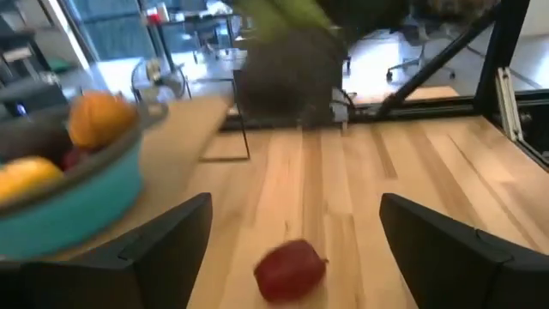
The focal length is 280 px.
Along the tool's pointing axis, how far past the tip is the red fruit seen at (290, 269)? About 15.3 centimeters.
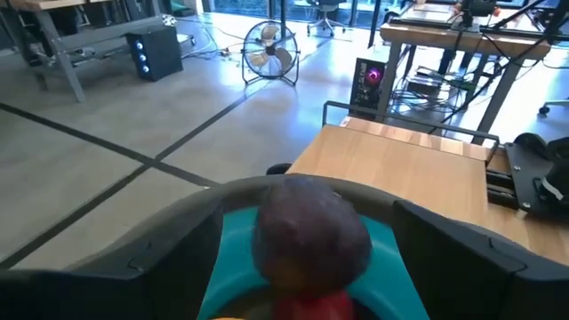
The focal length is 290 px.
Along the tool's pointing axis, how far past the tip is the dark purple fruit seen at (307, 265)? About 0.7 centimeters.
